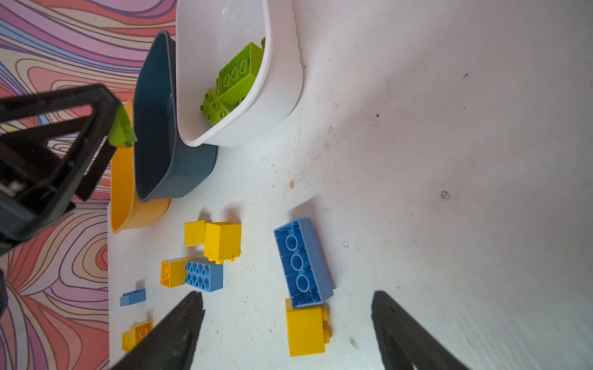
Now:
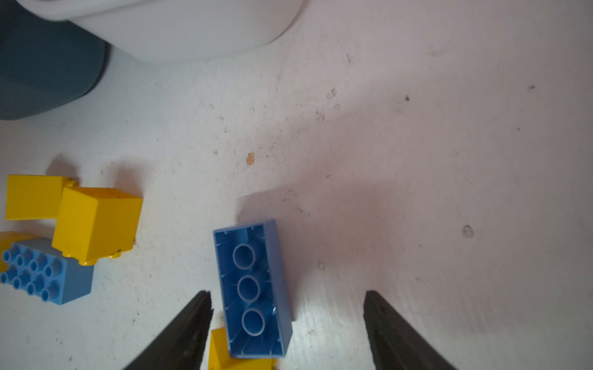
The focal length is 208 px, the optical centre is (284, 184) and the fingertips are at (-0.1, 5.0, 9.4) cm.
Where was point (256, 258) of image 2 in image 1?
[299, 242]
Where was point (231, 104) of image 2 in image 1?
[276, 155]
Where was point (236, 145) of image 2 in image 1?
[283, 178]
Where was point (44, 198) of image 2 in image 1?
[198, 232]
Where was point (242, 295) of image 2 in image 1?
[294, 267]
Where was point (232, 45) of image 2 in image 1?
[270, 123]
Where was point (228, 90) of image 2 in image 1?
[274, 147]
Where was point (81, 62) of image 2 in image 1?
[206, 158]
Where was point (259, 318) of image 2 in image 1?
[305, 279]
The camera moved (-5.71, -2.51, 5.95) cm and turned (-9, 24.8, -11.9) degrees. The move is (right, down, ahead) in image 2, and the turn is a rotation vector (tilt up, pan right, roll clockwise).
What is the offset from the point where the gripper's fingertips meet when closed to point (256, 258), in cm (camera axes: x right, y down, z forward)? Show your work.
Match in image 1: (299, 242)
Lens distortion: small
With the camera's turn undone = (299, 242) rotated by (9, -24.8, 11.9) degrees = (197, 203)
Shift in x = 197 - 256 = -59 px
Pixels from centre = 197 - 284 = -87 px
Depth = (focal length × move right - pixels from centre × move ahead) / shift = (208 × (-5.71) - (-87) × 5.95) / (-59) = (-1187.68 - (-517.65)) / (-59) = -670.03 / (-59) = 11.4 cm
Right of the camera ≈ -1.5 cm
Down from the camera ≈ 3.8 cm
Offset = (right, down, depth) - fingertips = (-1.5, 3.8, 11.4) - (-0.1, 5.0, 9.4) = (-1.4, -1.2, 2.0) cm
Would closing now pinch that exact spot? no
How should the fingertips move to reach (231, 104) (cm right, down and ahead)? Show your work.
Match in image 1: (276, 155)
Lens distortion: small
With the camera's turn undone = (276, 155) rotated by (9, -24.8, 11.9) degrees = (188, 103)
Shift in x = 188 - 231 = -43 px
Pixels from centre = 188 - 284 = -96 px
Depth = (focal length × move right - pixels from centre × move ahead) / shift = (208 × (-5.71) - (-96) × 5.95) / (-43) = (-1187.68 - (-571.2)) / (-43) = -616.48 / (-43) = 14.3 cm
Right of the camera ≈ -3.7 cm
Down from the camera ≈ -5.2 cm
Offset = (right, down, depth) - fingertips = (-3.7, -5.2, 14.3) - (-0.1, 5.0, 9.4) = (-3.6, -10.2, 4.9) cm
Would closing now pinch that exact spot? no
